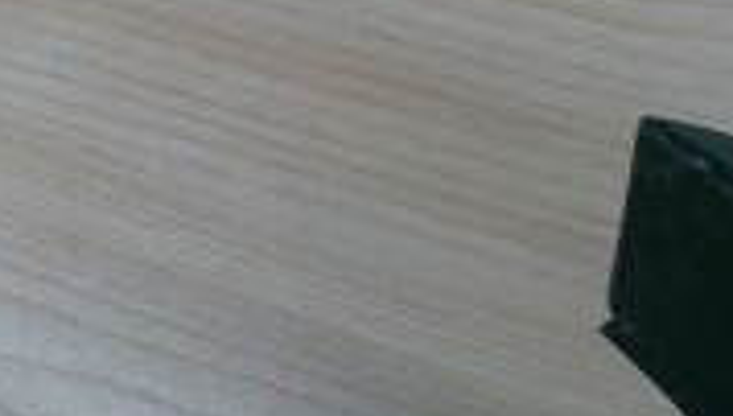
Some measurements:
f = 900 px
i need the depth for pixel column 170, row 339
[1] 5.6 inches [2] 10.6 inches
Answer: 1
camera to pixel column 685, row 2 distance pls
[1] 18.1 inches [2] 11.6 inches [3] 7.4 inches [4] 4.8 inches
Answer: 3
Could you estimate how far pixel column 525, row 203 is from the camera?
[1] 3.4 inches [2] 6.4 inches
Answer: 2
